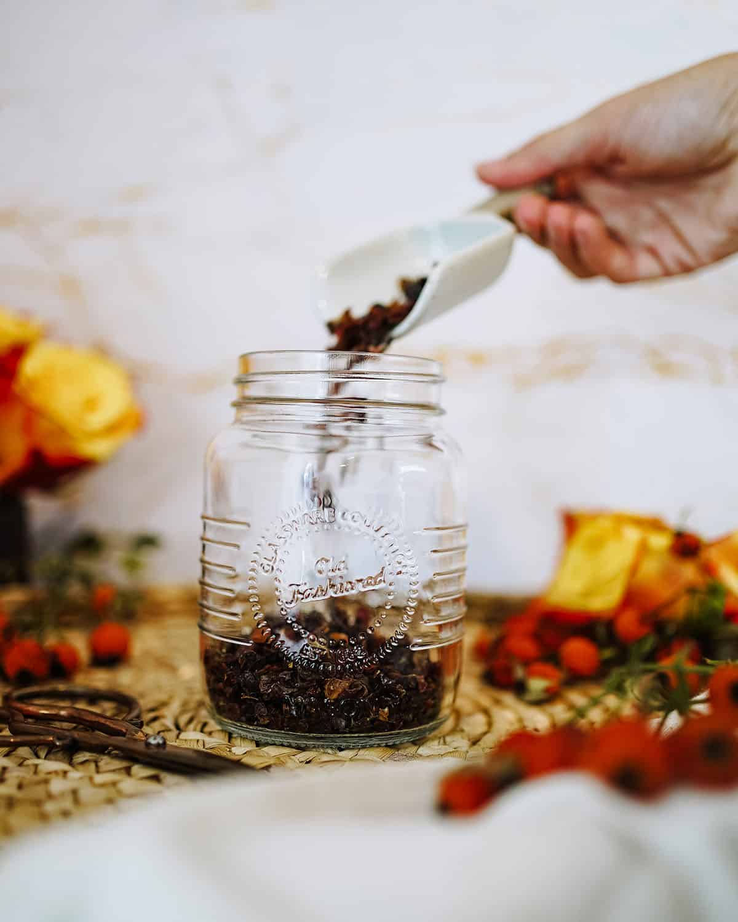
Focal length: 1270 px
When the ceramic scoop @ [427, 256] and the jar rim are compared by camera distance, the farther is the ceramic scoop.
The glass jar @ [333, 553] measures 9 centimetres across.
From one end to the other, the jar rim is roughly 7 centimetres.
